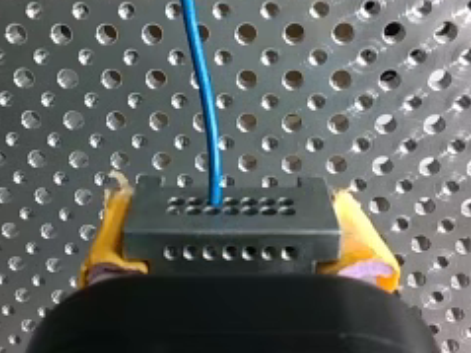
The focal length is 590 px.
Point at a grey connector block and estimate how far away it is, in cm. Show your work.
Location: (269, 233)
Edges: (125, 225), (337, 225)
Size in the image = 337 - 125 = 212 px
Actual size ≈ 4.0 cm
Distance from the camera = focal length × actual size / size in the image = 590 × 4.0 / 212 = 11.1 cm
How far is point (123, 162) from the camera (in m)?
0.28
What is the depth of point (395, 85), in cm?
25.2
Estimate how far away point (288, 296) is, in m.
0.08
